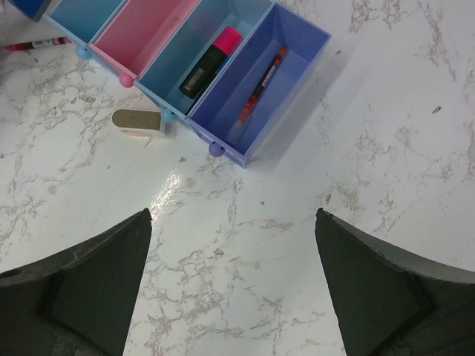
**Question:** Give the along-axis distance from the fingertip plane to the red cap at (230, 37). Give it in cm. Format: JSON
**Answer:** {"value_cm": 30.1}

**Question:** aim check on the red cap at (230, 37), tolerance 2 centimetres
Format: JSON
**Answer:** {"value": false}

